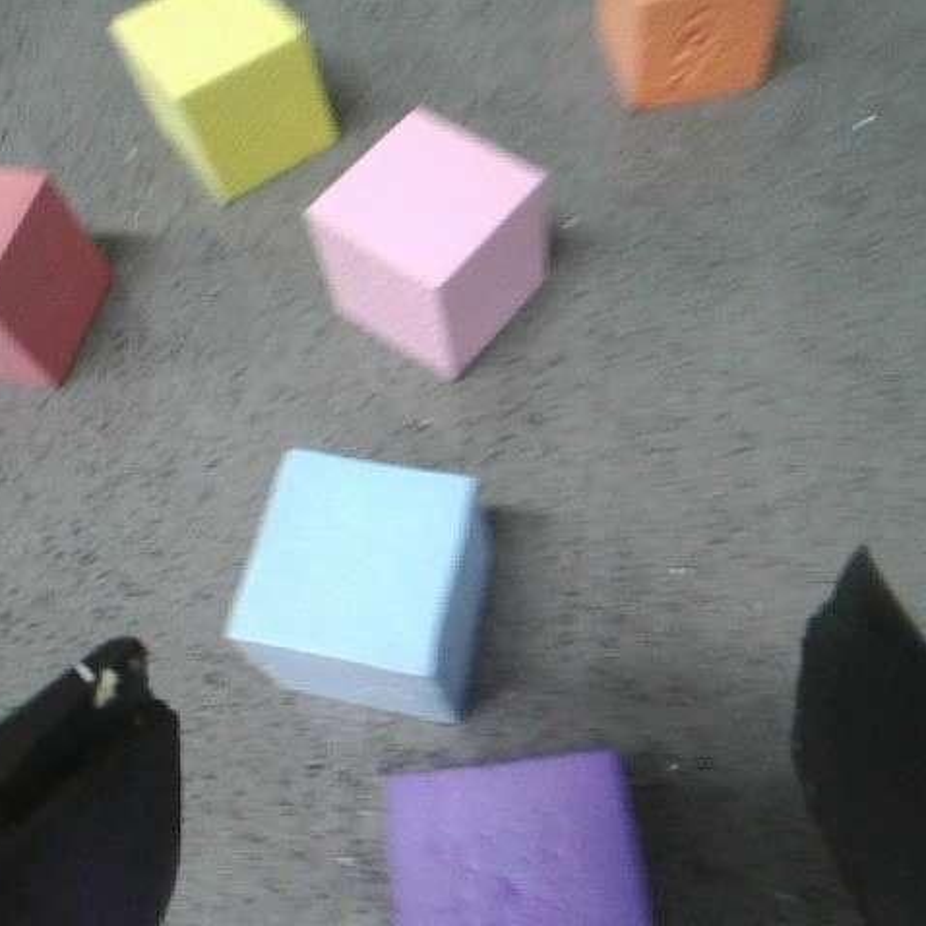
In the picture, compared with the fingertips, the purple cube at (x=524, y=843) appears lower.
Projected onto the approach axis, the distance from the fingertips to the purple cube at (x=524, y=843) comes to 0.084 meters.
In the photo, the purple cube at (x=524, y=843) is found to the right of the gripper.
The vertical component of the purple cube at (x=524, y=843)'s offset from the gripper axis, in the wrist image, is 0.101 meters down.
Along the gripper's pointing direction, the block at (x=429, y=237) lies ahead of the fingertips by 0.230 meters.
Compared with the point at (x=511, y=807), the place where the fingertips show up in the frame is higher.
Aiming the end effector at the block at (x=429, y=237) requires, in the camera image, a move up.
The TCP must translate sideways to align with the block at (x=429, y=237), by 0.015 meters to the left.
